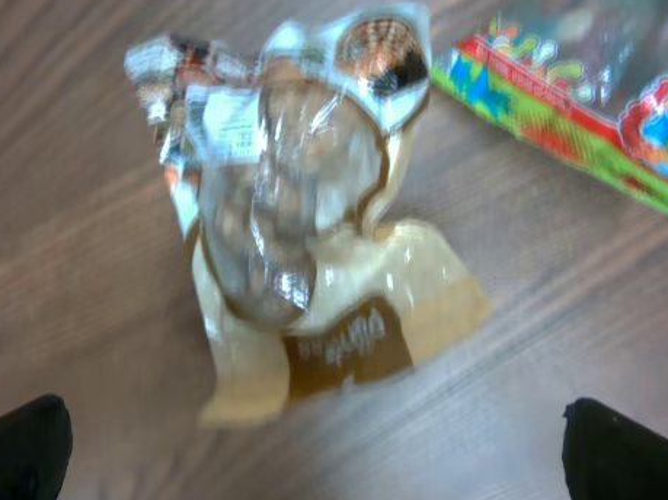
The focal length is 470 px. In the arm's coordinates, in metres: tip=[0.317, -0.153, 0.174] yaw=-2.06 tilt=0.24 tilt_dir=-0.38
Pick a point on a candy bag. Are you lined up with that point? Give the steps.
Candy bag: at (341, 295)
Where the gripper would land: (317, 257)
Offset right in the picture ≈ 0.013 m
Offset up in the picture ≈ -0.020 m
Picture right, in the arm's axes = (cos(yaw), sin(yaw)) = (cos(-2.06), sin(-2.06)) = (-0.470, -0.883)
Picture up, in the arm's axes = (-sin(yaw), cos(yaw)) = (0.883, -0.470)
Move = offset right × picture right + offset up × picture up = 0.013 × (-0.470, -0.883) + (-0.020) × (0.883, -0.470) = (-0.024, -0.002) m
Goal = tip + move = (0.317, -0.153) + (-0.024, -0.002) = (0.293, -0.155) m
Length of the move = √((-0.024)² + (-0.002)²) = 0.024 m
Lined up (within 0.02 m)? 0.024 ≥ 0.02, so no
